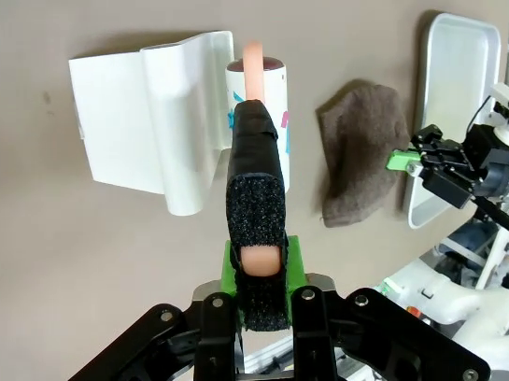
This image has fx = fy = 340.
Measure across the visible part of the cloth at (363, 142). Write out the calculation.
Real size ≈ 17.3 cm
Edge pixels: (360, 79), (367, 217)
Apparent size = sqrt((367 - 360)^2 + (217 - 79)^2) = 138 px
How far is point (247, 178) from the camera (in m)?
0.106
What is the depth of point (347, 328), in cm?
9.7
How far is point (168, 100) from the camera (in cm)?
18.3
